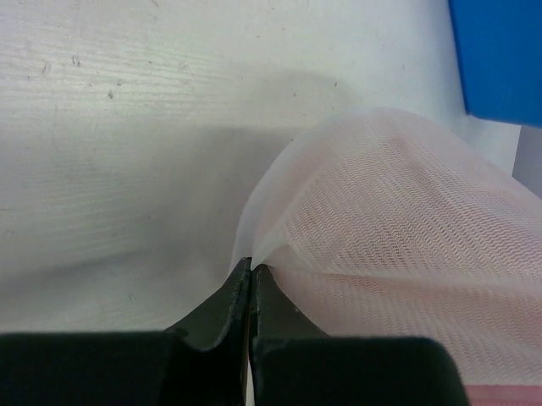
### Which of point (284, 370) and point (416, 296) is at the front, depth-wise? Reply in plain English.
Of point (416, 296) and point (284, 370), the one nearer the lens is point (284, 370).

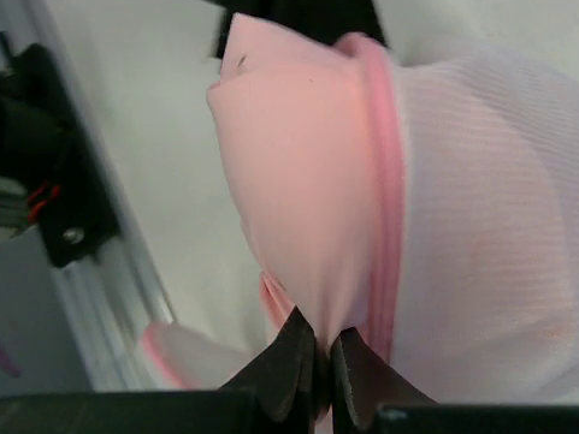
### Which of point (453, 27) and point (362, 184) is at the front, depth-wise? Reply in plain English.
Of point (362, 184) and point (453, 27), the one nearer the lens is point (362, 184).

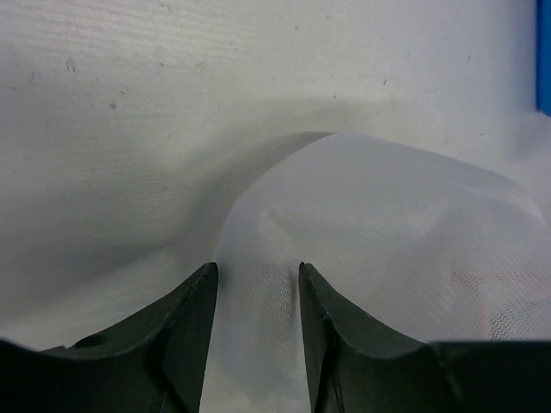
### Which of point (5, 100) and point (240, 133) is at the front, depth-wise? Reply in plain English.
Of point (240, 133) and point (5, 100), the one nearer the lens is point (5, 100).

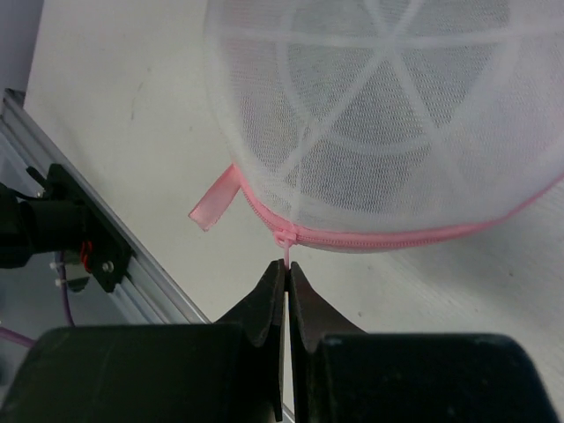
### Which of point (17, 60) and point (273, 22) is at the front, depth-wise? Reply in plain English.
Of point (273, 22) and point (17, 60), the one nearer the lens is point (273, 22).

